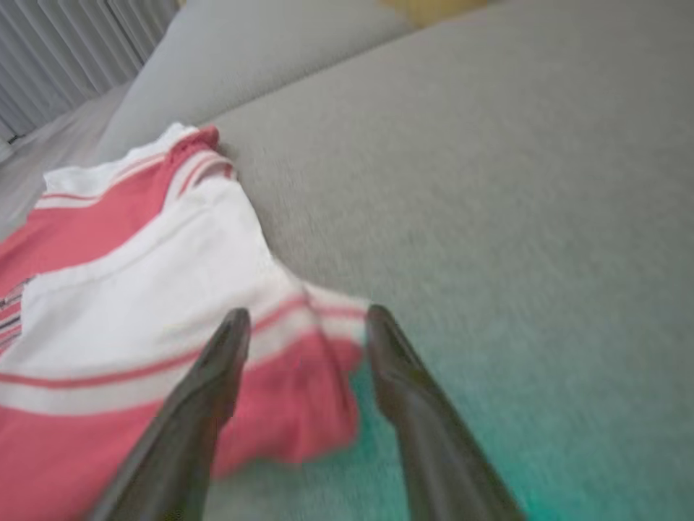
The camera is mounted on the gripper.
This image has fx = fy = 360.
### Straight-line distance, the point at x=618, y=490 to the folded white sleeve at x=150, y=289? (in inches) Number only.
6.8

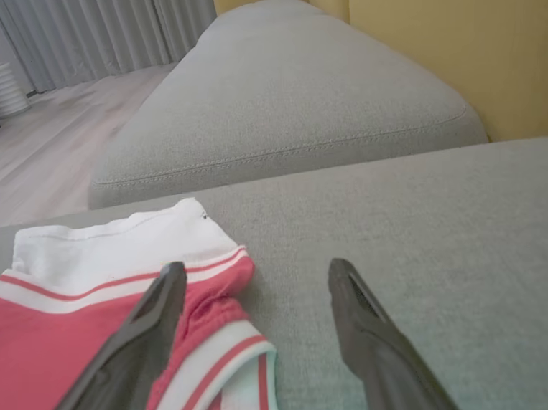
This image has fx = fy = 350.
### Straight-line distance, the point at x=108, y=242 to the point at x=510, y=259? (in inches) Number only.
9.0

